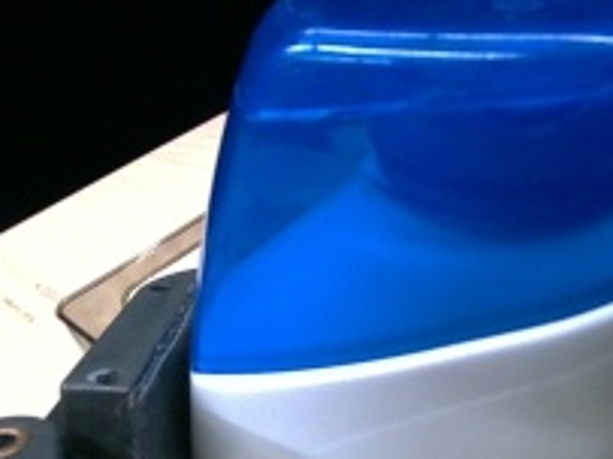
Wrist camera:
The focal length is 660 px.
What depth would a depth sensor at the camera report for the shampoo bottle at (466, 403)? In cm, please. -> 6.3
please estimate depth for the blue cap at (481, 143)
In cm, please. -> 5.4
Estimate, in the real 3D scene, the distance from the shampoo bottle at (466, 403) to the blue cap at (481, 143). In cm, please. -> 2.6
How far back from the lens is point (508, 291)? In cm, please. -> 6.0
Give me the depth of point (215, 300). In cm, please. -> 6.9
